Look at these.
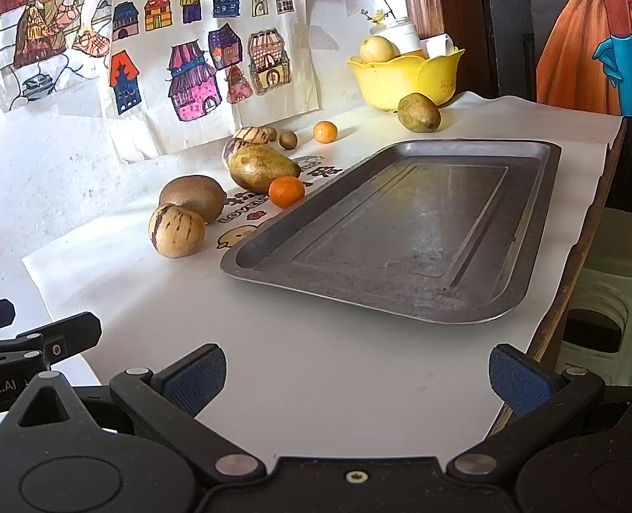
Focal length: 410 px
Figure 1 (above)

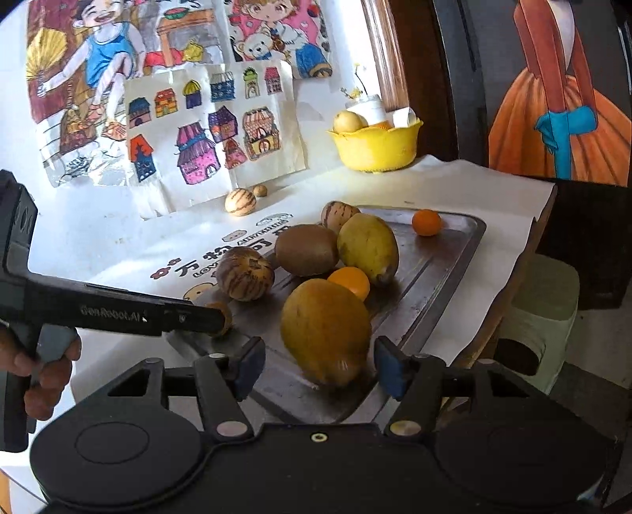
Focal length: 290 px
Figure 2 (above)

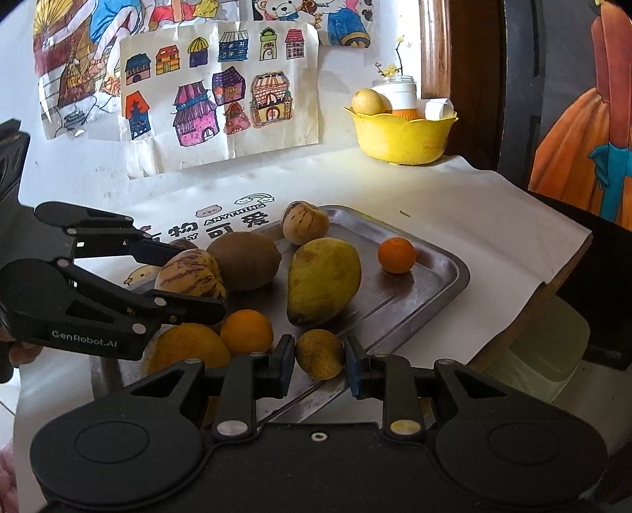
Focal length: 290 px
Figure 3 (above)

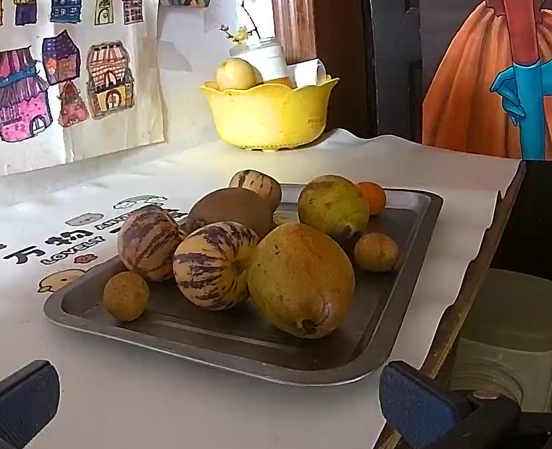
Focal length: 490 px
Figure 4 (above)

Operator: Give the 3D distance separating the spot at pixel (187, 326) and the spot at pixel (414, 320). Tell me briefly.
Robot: Just about 0.125 m.
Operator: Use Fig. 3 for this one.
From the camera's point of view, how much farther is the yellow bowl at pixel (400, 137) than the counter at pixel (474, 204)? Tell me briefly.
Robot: Around 0.068 m deeper.
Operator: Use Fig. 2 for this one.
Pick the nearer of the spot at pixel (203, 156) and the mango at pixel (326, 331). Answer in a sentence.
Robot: The nearer one is the mango at pixel (326, 331).
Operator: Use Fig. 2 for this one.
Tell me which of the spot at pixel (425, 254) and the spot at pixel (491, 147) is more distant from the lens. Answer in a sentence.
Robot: That would be the spot at pixel (491, 147).
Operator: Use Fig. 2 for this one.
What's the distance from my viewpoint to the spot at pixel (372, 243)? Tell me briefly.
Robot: Looks like 0.231 m.
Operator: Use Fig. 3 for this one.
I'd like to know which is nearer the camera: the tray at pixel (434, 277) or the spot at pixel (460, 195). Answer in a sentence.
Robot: The tray at pixel (434, 277) is in front.
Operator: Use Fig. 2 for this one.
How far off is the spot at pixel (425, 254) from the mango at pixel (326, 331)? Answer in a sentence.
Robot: They're about 0.181 m apart.
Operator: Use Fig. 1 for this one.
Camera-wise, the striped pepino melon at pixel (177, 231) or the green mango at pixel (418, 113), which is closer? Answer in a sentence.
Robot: The striped pepino melon is closer to the camera.
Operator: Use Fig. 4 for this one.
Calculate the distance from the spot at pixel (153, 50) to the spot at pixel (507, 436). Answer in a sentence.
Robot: They're about 0.699 m apart.
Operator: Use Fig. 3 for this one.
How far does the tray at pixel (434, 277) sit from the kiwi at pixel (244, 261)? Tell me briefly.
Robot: Somewhere around 0.157 m.
